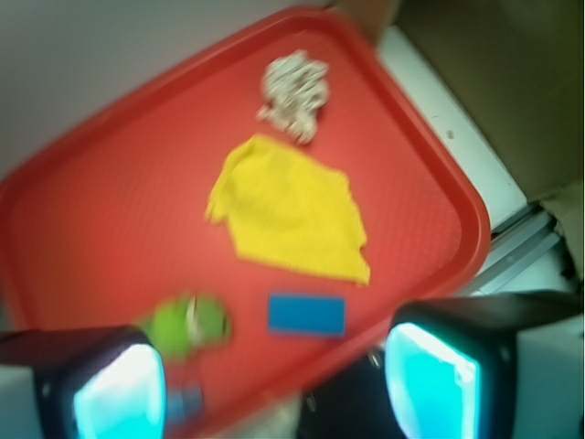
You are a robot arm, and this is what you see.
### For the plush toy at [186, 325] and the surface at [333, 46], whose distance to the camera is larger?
surface at [333, 46]

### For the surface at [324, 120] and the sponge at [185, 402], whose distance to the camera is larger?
surface at [324, 120]

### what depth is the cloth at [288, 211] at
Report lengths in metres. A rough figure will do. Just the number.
0.28

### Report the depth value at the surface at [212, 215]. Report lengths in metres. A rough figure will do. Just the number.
0.29

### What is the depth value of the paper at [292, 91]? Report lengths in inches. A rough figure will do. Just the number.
11

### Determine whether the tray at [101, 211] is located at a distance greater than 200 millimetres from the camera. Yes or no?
yes

